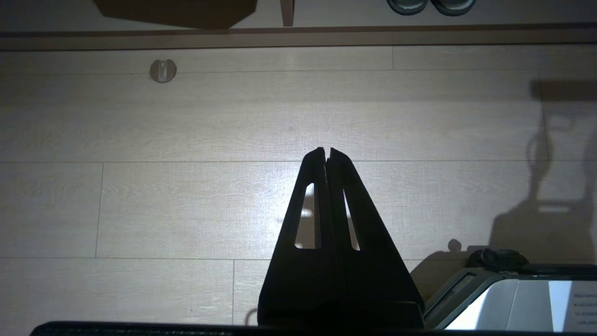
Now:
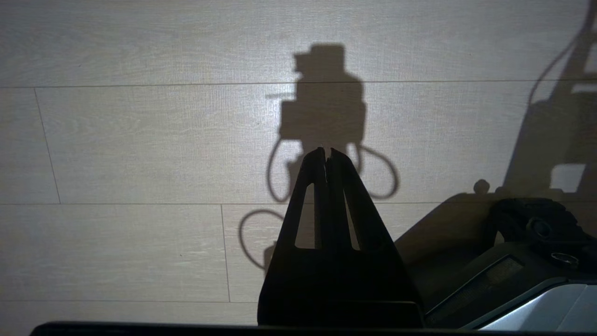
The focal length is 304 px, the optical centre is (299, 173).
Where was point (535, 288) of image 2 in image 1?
[481, 286]
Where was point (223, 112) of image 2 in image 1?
[243, 182]
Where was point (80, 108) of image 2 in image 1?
[133, 178]
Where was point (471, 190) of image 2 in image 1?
[446, 249]
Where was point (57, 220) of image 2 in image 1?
[87, 273]
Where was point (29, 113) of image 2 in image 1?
[93, 181]
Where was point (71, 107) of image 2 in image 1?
[126, 177]
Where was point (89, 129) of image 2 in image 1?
[136, 194]
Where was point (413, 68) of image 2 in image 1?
[385, 152]
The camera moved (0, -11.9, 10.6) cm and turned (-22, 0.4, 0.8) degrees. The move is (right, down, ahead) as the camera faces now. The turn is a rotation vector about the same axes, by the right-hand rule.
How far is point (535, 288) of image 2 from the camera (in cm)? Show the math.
In image 1: (481, 286)
Lens distortion: small
Without the rotation = (481, 286) rotated by (22, -0.4, -0.8) degrees = (468, 162)
Disparity in y = 162 - 288 = -126 px
Pixels from centre = 162 - 173 = -11 px
Depth = (focal length * move down - pixels from centre * move ahead) / disparity = (304 * (-11.9) - (-11) * 10.6) / (-126) = (-3617.6 - (-116.6)) / (-126) = -3501 / (-126) = 27.8 cm
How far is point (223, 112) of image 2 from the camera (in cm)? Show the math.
In image 1: (243, 182)
Lens distortion: small
Without the rotation = (243, 182) rotated by (22, -0.4, -0.8) degrees = (236, 61)
Disparity in y = 61 - 112 = -51 px
Pixels from centre = 61 - 173 = -112 px
Depth = (focal length * move down - pixels from centre * move ahead) / disparity = (304 * (-11.9) - (-112) * 10.6) / (-51) = (-3617.6 - (-1187.2)) / (-51) = -2430.4 / (-51) = 47.7 cm
